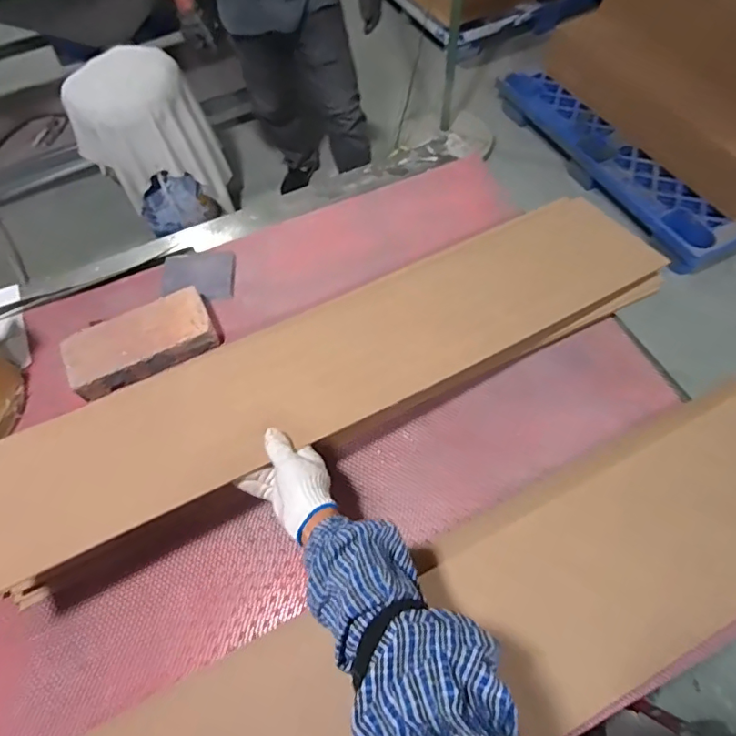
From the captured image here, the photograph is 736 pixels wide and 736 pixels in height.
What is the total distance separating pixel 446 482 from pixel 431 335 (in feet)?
0.68

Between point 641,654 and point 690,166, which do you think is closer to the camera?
point 641,654

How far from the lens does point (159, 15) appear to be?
87.39 inches

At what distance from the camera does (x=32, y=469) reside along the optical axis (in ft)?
1.98

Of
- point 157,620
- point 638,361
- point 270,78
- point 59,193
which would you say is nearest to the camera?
point 157,620

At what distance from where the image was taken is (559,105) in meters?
2.03

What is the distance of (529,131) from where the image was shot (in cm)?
210.7

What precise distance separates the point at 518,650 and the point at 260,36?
1659 mm

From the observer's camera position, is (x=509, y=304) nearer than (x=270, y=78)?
Yes

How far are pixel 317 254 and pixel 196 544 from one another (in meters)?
0.51

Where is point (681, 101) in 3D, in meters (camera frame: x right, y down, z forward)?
(1.088, -0.920, 1.791)

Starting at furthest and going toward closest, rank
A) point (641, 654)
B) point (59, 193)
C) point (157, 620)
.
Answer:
point (59, 193)
point (157, 620)
point (641, 654)

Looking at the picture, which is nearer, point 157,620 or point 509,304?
point 157,620

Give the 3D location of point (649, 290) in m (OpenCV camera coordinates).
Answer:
(0.432, -0.118, 0.786)

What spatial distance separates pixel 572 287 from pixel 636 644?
19.33 inches

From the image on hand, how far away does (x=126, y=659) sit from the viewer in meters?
0.62

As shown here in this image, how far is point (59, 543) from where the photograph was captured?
1.821 ft

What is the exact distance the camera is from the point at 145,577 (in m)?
0.67

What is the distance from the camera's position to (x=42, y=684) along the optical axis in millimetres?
614

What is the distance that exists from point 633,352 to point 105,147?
61.85 inches

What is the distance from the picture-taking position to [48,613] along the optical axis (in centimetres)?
64.9

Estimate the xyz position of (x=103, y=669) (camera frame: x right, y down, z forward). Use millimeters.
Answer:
(-316, 361, 615)

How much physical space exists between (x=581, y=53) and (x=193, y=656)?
7.678 ft
